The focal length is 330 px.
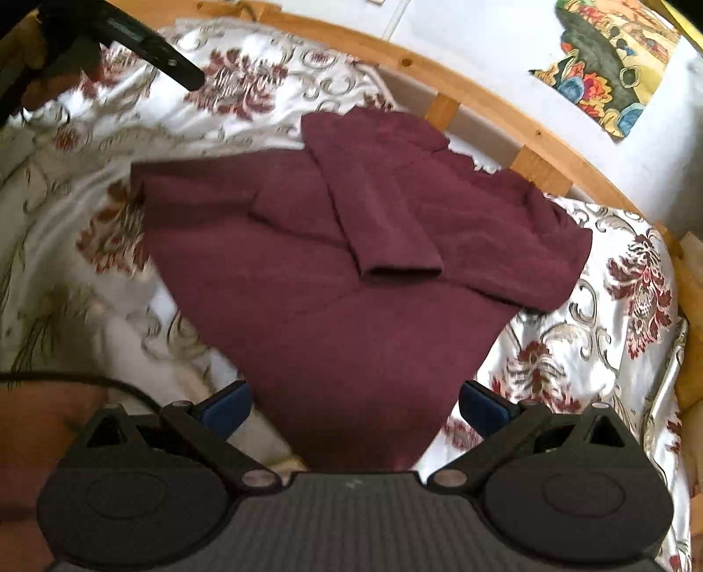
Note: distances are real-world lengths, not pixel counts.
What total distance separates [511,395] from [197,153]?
42.1 centimetres

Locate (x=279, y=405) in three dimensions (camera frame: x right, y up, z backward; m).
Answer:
(-0.044, -0.057, -0.179)

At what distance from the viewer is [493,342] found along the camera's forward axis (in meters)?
0.271

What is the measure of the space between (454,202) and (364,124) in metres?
0.196

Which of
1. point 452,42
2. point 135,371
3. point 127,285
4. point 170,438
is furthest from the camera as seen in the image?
point 452,42

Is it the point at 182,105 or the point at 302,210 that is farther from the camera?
the point at 182,105

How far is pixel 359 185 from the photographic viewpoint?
338mm

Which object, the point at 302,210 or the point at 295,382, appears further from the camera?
the point at 302,210

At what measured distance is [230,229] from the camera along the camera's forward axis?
0.842 feet

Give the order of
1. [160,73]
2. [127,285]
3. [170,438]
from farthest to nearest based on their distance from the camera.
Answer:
[160,73]
[127,285]
[170,438]

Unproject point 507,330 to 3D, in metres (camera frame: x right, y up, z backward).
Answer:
(0.151, -0.025, -0.301)

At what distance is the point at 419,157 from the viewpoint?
41.7cm

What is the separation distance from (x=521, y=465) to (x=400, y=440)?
13.9 centimetres

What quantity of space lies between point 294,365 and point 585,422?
0.546 feet

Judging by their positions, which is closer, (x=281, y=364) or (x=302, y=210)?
(x=281, y=364)

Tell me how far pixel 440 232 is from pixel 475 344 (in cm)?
13.9

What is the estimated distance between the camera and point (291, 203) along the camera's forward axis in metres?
0.304

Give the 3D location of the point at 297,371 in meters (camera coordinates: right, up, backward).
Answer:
(-0.037, -0.041, -0.199)

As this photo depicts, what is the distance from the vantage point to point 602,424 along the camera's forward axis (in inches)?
2.83

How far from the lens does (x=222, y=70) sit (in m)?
0.372

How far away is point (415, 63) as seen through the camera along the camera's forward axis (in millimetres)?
480

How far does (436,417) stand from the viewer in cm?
20.4

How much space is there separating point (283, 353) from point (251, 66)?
484 millimetres
